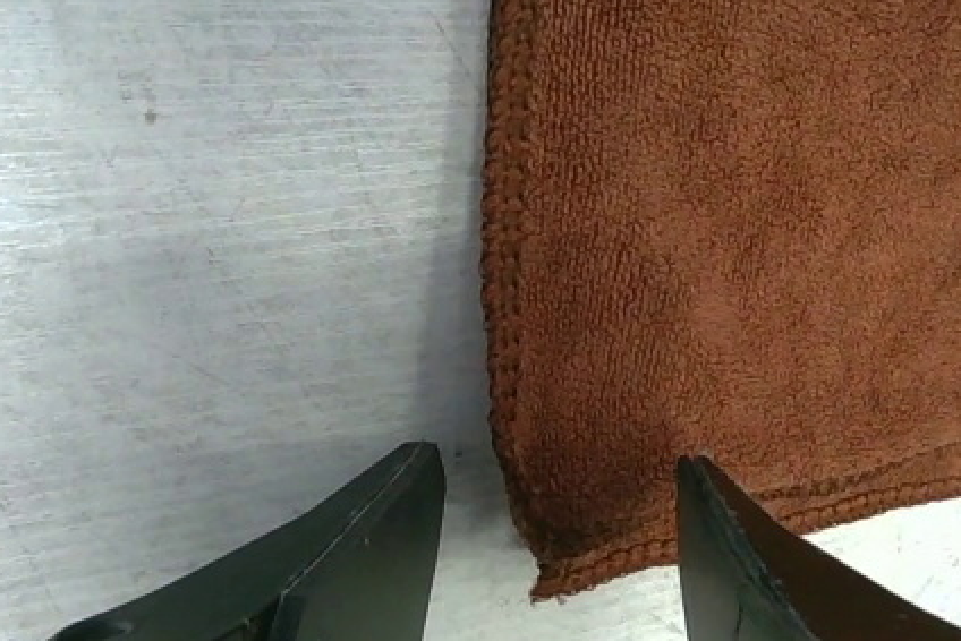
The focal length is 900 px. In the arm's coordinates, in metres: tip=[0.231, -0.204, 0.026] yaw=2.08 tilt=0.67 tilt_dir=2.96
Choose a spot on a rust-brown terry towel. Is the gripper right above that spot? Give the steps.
Rust-brown terry towel: at (898, 177)
Where the gripper would land: (538, 452)
Error right in the image: about 0.073 m
Error up in the image: about 0.043 m
Image right, in the arm's axes = (cos(yaw), sin(yaw)) = (cos(2.08), sin(2.08)) = (-0.487, 0.873)
Image up, in the arm's axes = (-sin(yaw), cos(yaw)) = (-0.873, -0.487)
Move = error right * image right + error up * image up = 0.073 * (-0.487, 0.873) + 0.043 * (-0.873, -0.487) = (-0.073, 0.043) m
New position = tip + move = (0.231, -0.204) + (-0.073, 0.043) = (0.158, -0.161) m
Length of the move = sqrt((-0.073)^2 + 0.043^2) = 0.085 m
Lined up (within 0.02 m)? 0.085 >= 0.02, so no
